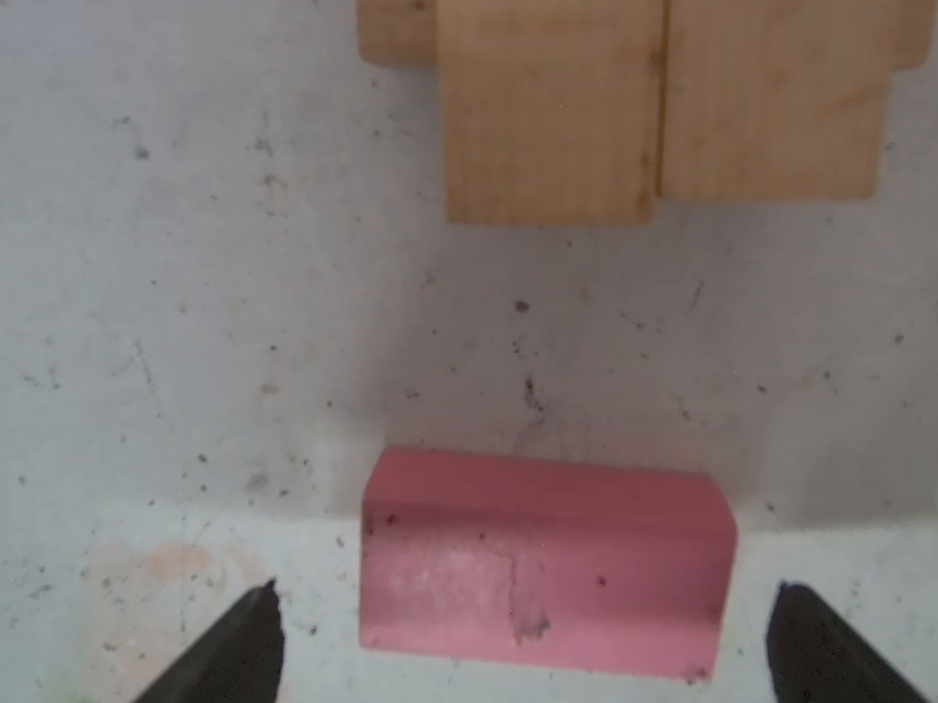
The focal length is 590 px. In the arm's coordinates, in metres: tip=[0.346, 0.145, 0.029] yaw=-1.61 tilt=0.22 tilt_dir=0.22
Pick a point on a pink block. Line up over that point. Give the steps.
Pink block: pixel (522, 561)
Going straight down, the gripper lands at: (521, 607)
Error right in the image ≈ 0.001 m
Error up in the image ≈ 0.008 m
Image right, in the arm's axes = (cos(yaw), sin(yaw)) = (cos(-1.61), sin(-1.61)) = (-0.039, -0.999)
Image up, in the arm's axes = (-sin(yaw), cos(yaw)) = (0.999, -0.039)
Move = error right × image right + error up × image up = 0.001 × (-0.039, -0.999) + 0.008 × (0.999, -0.039) = (0.008, -0.001) m
New position = tip + move = (0.346, 0.145) + (0.008, -0.001) = (0.354, 0.144) m
Distance to move = √(0.008² + (-0.001)²) = 0.008 m
Lined up before the move (within 0.02 m)? 0.008 < 0.02, so yes
